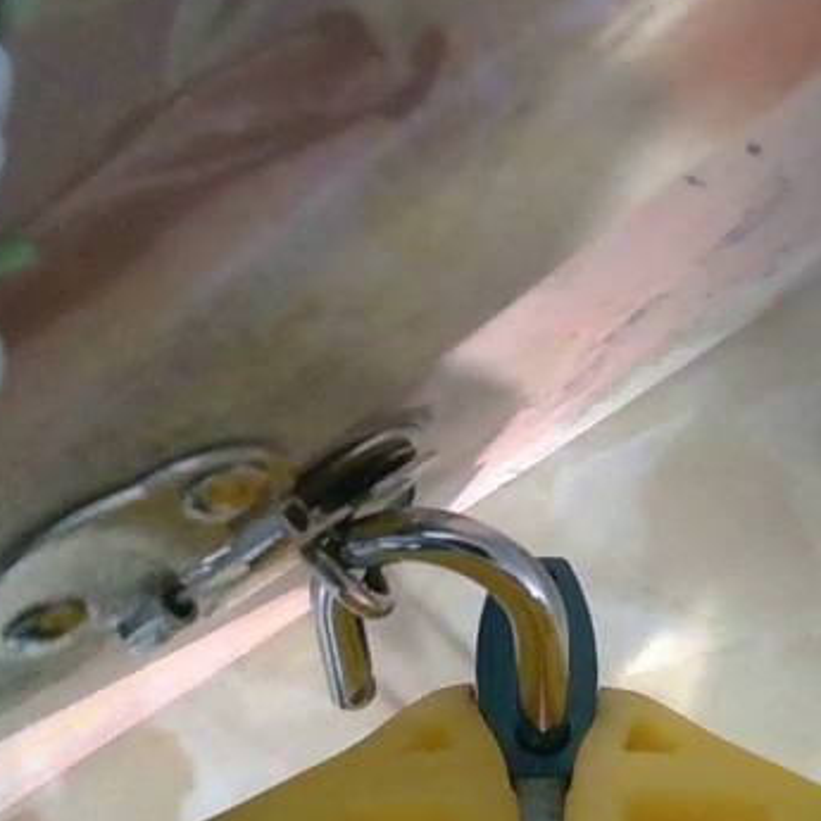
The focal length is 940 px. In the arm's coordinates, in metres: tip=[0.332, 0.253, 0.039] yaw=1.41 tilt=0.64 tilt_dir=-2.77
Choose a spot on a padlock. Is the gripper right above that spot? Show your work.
Padlock: pixel (519, 667)
Spot straight below the gripper: (602, 687)
Gap right in the image ≈ 0.003 m
Gap up in the image ≈ 0.010 m
Image right, in the arm's axes = (cos(yaw), sin(yaw)) = (cos(1.41), sin(1.41)) = (0.160, 0.987)
Image up, in the arm's axes = (-sin(yaw), cos(yaw)) = (-0.987, 0.160)
Move = gap right × image right + gap up × image up = 0.003 × (0.160, 0.987) + 0.010 × (-0.987, 0.160) = (-0.009, 0.005) m
New position = tip + move = (0.332, 0.253) + (-0.009, 0.005) = (0.323, 0.258) m
Length of the move = √((-0.009)² + 0.005²) = 0.010 m
Lined up (within 0.02 m)? 0.010 < 0.02, so yes
